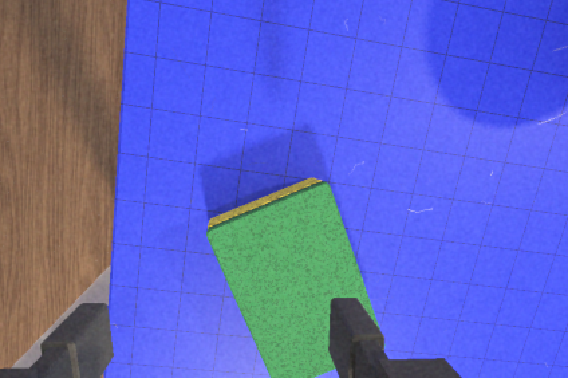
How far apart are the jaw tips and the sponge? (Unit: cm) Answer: 6.6
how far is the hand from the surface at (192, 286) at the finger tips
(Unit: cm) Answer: 8.7
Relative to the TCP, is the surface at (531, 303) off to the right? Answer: yes
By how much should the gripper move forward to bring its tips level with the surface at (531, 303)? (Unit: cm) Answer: 9.3
